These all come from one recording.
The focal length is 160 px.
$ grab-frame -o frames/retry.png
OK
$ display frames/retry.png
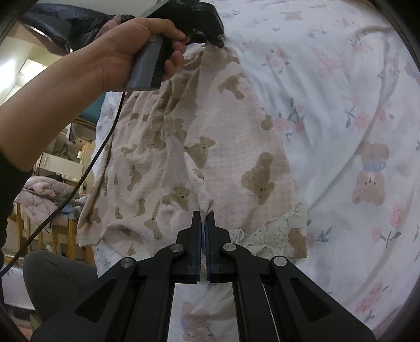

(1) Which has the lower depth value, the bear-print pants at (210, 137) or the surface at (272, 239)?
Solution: the surface at (272, 239)
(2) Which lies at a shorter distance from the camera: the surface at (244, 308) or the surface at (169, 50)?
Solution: the surface at (244, 308)
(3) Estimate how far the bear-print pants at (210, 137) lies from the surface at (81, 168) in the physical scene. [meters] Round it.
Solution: about 2.64 meters
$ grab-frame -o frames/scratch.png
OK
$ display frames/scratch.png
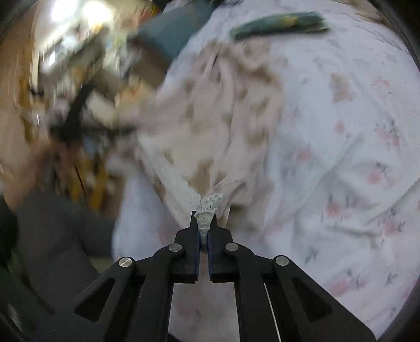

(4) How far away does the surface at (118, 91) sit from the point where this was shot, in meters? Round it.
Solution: about 2.15 meters
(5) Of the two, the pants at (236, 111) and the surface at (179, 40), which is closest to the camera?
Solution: the pants at (236, 111)
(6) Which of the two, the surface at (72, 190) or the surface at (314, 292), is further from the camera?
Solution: the surface at (72, 190)
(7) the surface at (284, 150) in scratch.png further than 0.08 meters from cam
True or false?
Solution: true
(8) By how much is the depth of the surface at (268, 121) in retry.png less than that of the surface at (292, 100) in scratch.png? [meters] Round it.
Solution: 0.06 meters
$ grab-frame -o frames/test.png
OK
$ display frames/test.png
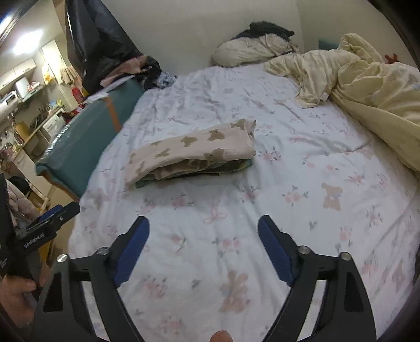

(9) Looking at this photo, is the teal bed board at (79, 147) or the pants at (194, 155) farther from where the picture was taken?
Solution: the teal bed board
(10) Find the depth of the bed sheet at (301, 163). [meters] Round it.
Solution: about 0.31 meters
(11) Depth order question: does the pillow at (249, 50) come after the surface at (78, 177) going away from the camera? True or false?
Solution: true
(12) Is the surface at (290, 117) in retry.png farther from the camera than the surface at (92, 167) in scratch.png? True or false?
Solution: false
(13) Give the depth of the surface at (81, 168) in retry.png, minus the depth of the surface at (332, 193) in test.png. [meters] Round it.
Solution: 1.74 meters
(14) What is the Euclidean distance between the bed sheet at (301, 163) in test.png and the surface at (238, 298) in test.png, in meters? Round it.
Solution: about 0.30 meters
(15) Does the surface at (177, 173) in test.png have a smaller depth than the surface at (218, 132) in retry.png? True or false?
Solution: false
